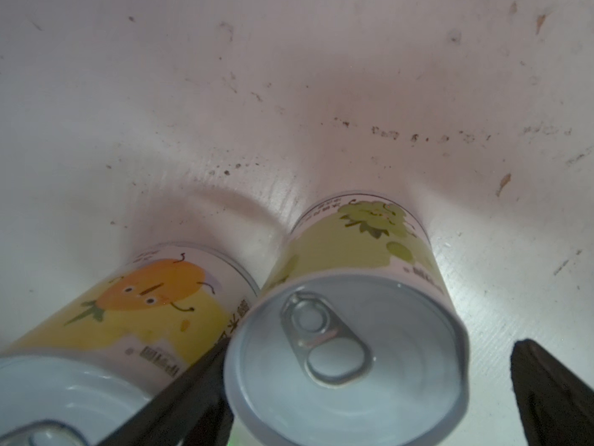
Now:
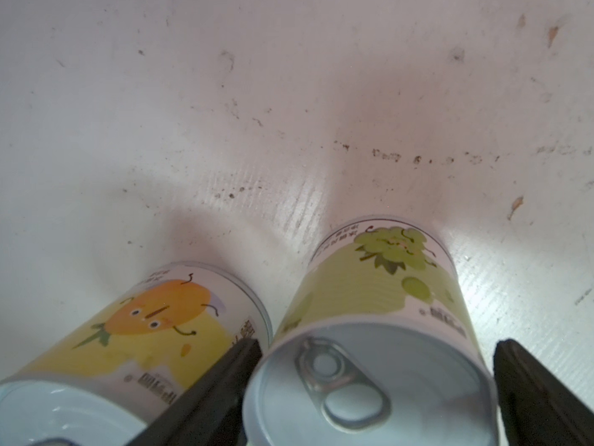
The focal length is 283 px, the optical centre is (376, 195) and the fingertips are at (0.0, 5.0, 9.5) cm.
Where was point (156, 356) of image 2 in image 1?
[156, 331]
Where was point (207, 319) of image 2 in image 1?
[203, 296]
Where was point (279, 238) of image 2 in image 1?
[275, 215]
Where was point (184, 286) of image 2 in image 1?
[177, 265]
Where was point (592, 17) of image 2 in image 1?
[574, 7]
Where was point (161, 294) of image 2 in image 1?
[154, 273]
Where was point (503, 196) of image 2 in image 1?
[493, 173]
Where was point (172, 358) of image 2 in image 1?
[172, 333]
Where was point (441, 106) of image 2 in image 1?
[439, 86]
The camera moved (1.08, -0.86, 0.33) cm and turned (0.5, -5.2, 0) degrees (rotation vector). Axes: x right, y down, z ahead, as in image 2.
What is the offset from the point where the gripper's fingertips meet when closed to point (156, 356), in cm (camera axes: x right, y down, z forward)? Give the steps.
In image 1: (156, 331)
Lens distortion: small
Corrected for the turn = (156, 331) rotated by (-0.5, 5.2, 0) degrees = (194, 325)
Shift in x = 194 − 156 = 38 px
Pixels from centre = 194 − 376 = -182 px
Depth = (focal length × move right − pixels from centre × move ahead) / shift = (283 × 1.08 − (-182) × 0.33) / 38 = (305.64 − (-60.06)) / 38 = 365.7 / 38 = 9.6 cm
Right of the camera ≈ -7.5 cm
Down from the camera ≈ 5.1 cm
Offset = (right, down, depth) − fingertips = (-7.5, 5.1, 9.6) − (0.0, 5.0, 9.5) = (-7.5, 0.1, 0.1) cm
Is that point where the fingertips would close? no
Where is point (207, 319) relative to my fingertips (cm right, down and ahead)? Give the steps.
In image 1: (203, 296)
Lens distortion: small
Corrected for the turn = (203, 296) rotated by (-0.5, 5.2, 0) degrees = (236, 294)
Shift in x = 236 − 207 = 29 px
Pixels from centre = 236 − 376 = -140 px
Depth = (focal length × move right − pixels from centre × move ahead) / shift = (283 × 1.08 − (-140) × 0.33) / 29 = (305.64 − (-46.2)) / 29 = 351.84 / 29 = 12.1 cm
Right of the camera ≈ -7.2 cm
Down from the camera ≈ 5.0 cm
Offset = (right, down, depth) − fingertips = (-7.2, 5.0, 12.1) − (0.0, 5.0, 9.5) = (-7.2, 0.0, 2.6) cm
Is that point where the fingertips would close? no
